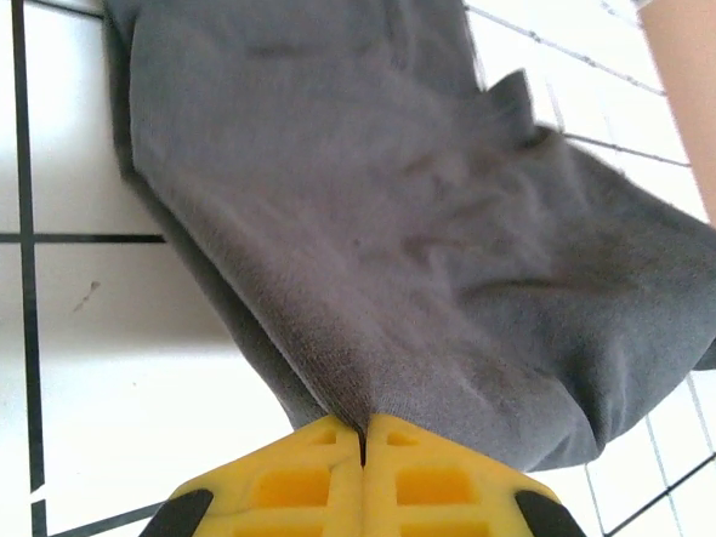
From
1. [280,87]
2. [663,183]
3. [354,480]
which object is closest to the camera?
[354,480]

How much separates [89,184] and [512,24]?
1.270ft

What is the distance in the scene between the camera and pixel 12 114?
0.566 feet

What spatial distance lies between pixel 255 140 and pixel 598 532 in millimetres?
314

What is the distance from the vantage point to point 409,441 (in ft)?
0.260

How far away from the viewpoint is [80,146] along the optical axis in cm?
18.3

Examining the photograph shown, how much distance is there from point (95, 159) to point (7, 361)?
8.1cm

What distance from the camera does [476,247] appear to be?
0.271 metres

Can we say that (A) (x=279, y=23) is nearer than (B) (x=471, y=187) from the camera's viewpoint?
Yes

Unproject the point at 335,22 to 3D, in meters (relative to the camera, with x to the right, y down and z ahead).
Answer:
(-0.013, -0.143, 0.275)

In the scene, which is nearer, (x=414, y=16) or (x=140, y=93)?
(x=140, y=93)

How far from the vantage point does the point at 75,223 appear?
0.175m

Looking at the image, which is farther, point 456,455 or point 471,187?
point 471,187

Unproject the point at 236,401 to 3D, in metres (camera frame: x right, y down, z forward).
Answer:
(-0.049, 0.054, 0.192)

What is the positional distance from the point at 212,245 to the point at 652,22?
808mm

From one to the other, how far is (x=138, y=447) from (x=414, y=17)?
298 mm

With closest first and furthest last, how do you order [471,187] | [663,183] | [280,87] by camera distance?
1. [280,87]
2. [471,187]
3. [663,183]

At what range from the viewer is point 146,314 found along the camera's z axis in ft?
0.595

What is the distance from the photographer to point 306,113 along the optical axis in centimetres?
23.9

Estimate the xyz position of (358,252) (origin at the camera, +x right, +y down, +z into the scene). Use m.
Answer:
(0.000, -0.008, 0.228)

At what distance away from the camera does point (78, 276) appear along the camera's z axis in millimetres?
171

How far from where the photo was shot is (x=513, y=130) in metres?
0.343

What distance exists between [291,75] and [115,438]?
18.1 cm
